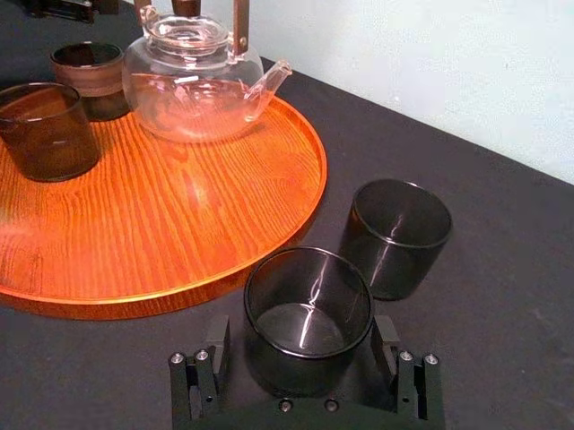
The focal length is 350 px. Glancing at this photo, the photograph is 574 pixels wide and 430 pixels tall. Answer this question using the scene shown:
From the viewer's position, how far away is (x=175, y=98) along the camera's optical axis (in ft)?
1.07

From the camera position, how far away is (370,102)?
470 millimetres

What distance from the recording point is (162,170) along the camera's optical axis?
1.074 ft

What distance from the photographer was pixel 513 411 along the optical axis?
0.658 ft

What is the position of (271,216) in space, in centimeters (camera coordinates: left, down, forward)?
(1.5, -0.4, 29.6)

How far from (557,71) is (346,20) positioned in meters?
0.24

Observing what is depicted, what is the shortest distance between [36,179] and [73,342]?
6.47 inches

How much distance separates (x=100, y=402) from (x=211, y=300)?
82mm

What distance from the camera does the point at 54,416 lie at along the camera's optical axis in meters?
0.18

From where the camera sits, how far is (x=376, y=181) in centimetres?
25.2

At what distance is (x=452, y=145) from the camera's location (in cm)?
40.8

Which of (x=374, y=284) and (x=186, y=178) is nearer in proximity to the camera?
(x=374, y=284)

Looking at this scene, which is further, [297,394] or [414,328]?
[414,328]

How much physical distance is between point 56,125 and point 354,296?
0.846 feet

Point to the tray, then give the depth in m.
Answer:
[180, 216], 0.288 m

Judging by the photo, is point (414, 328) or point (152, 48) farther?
point (152, 48)

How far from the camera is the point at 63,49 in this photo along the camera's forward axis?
36.5 centimetres

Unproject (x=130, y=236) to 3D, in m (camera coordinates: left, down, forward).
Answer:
(0.120, 0.013, 0.267)
